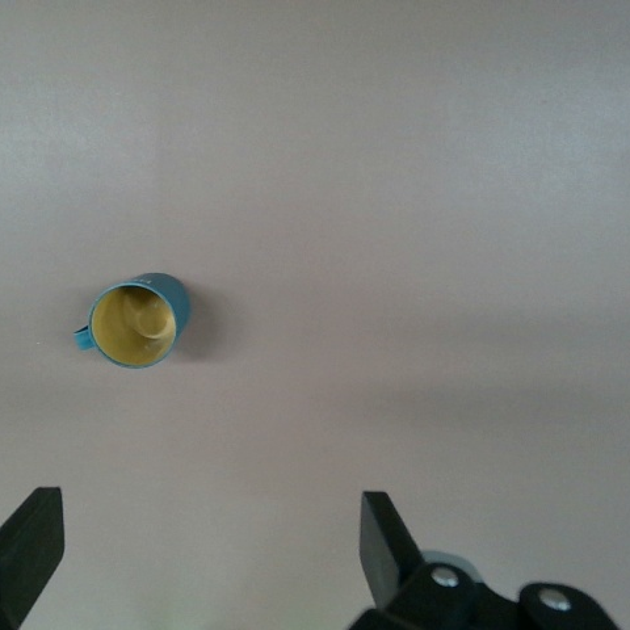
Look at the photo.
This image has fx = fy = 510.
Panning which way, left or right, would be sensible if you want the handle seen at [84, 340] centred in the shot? left
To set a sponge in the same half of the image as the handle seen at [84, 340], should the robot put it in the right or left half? left
